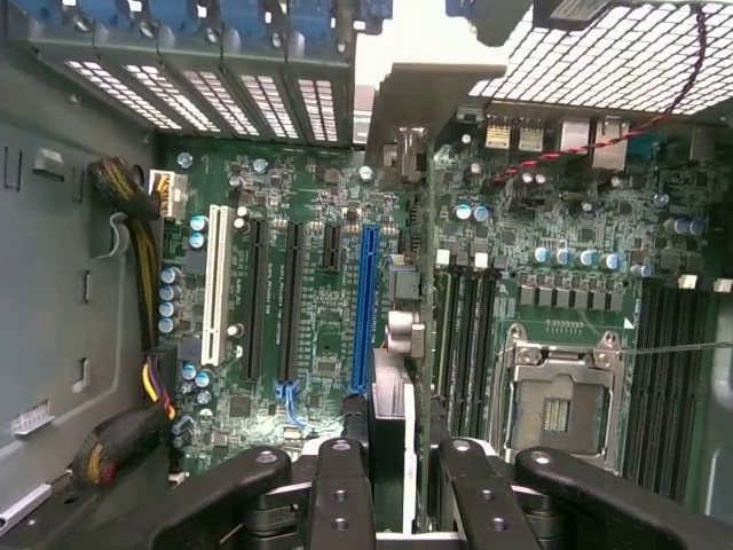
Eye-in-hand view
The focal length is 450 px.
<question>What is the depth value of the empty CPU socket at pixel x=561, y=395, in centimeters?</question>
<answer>26 cm</answer>
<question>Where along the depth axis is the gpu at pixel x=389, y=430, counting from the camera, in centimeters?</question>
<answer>12 cm</answer>
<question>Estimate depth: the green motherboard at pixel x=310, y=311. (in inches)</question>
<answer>10 in</answer>
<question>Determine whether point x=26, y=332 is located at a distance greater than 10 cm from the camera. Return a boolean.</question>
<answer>true</answer>
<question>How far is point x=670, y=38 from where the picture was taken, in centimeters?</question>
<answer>14 cm</answer>
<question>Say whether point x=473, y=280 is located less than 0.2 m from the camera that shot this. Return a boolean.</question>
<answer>false</answer>
